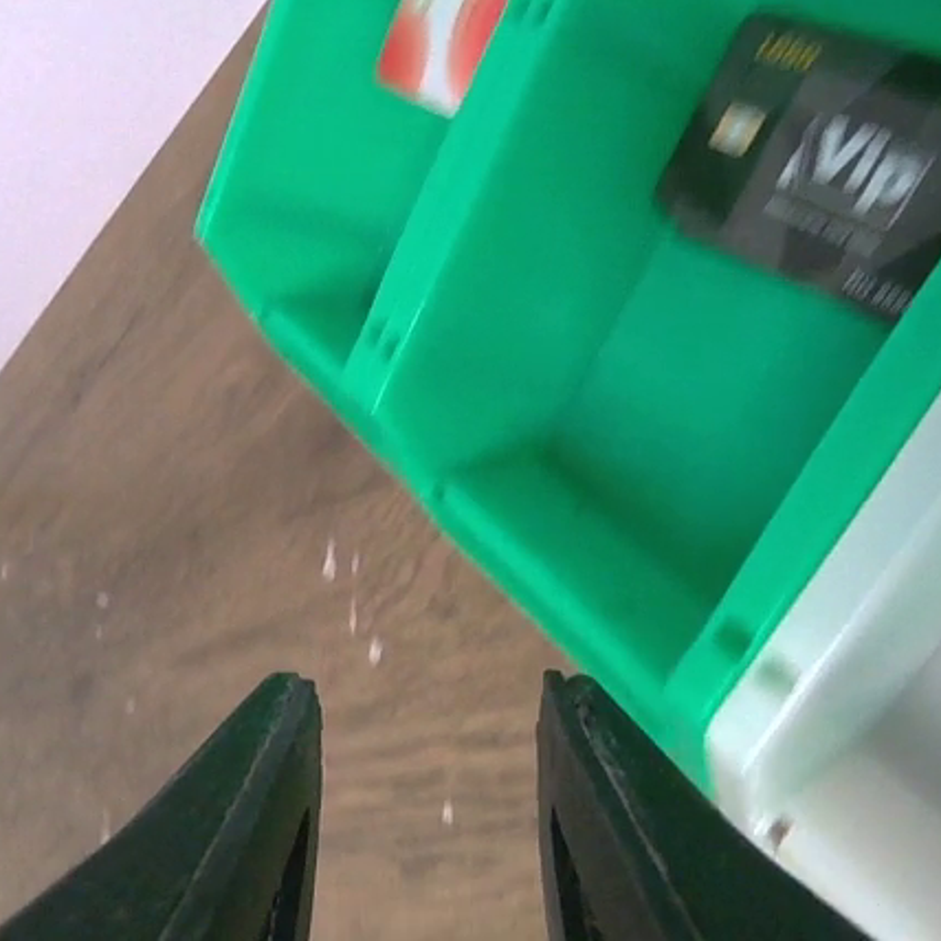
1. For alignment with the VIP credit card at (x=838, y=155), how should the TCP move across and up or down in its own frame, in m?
0.094 metres to the right, 0.042 metres up.
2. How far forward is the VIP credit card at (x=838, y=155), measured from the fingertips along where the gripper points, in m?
About 0.133 metres.
